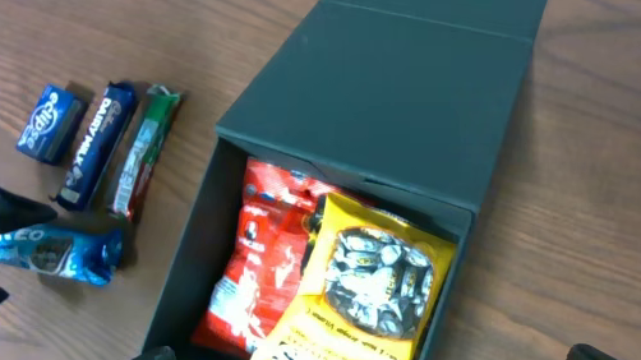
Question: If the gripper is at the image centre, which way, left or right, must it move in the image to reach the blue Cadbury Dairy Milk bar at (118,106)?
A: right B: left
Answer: B

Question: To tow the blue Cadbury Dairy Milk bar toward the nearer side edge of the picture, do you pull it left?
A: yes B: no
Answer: A

